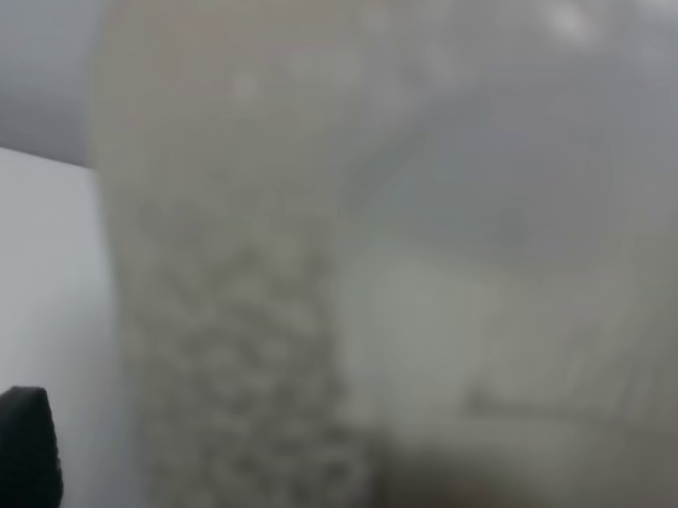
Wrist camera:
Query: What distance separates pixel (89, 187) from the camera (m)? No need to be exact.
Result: 0.24m.
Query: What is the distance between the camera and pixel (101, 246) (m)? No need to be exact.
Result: 0.21m.
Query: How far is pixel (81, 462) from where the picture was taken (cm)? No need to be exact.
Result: 15cm.
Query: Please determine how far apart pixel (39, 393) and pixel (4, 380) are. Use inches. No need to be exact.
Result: 2in.
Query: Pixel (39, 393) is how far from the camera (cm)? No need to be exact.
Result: 11cm.
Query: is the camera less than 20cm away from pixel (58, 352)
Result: Yes.
